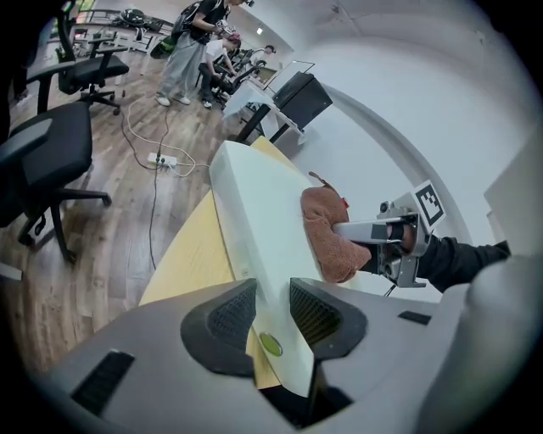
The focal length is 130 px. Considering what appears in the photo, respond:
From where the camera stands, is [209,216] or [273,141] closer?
[209,216]

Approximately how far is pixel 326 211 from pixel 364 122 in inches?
63.71

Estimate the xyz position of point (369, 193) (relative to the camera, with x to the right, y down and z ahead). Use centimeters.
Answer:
(84.6, -19.4, 95.2)

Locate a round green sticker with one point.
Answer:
(270, 344)

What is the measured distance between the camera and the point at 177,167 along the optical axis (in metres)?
0.895

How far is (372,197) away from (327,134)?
0.980 meters

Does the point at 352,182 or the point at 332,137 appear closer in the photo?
the point at 352,182

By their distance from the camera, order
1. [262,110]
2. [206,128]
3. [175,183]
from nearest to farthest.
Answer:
1. [175,183]
2. [262,110]
3. [206,128]

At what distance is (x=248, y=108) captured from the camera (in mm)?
2838

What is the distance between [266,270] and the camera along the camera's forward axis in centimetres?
11.2

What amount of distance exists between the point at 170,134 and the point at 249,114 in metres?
2.396

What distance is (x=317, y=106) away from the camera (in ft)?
3.464

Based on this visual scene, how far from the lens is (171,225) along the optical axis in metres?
0.716

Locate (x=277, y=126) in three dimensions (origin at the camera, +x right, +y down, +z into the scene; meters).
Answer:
(0.110, -1.708, 2.158)

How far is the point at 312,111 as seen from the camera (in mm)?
1105

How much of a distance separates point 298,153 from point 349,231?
175.0cm

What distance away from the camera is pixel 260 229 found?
12.4cm

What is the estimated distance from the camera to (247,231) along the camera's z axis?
0.120 metres
